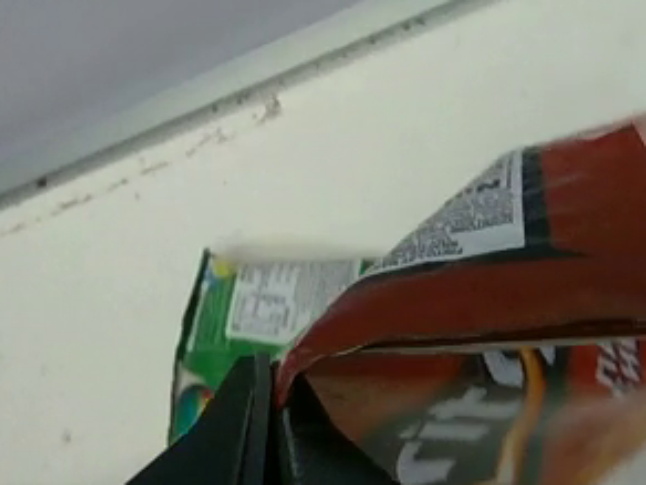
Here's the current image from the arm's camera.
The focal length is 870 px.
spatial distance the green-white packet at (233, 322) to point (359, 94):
0.137m
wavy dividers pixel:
Not in frame
